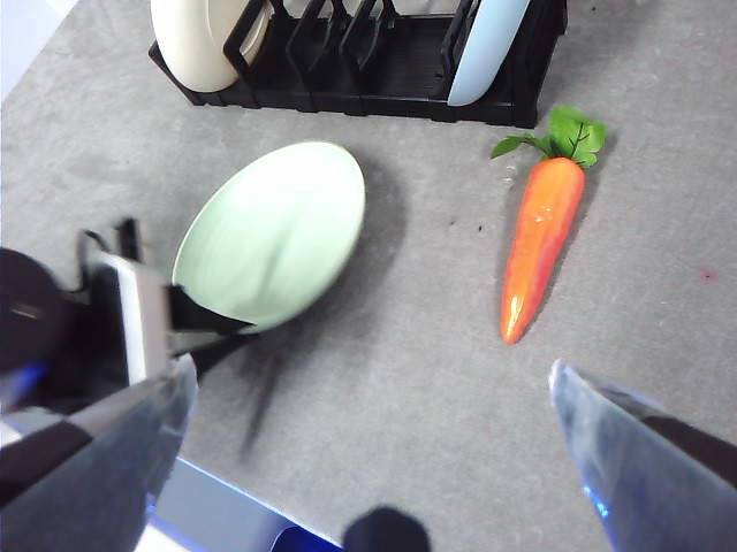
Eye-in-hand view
<question>Would a small leftward step of the gripper, as seen by the wrist camera, shrink its side-to-side gap to the carrot?</question>
<answer>no</answer>
<question>During a left-to-right gripper sweep in the camera's view, is the carrot reached before or after the gripper's present spot?</question>
<answer>after</answer>
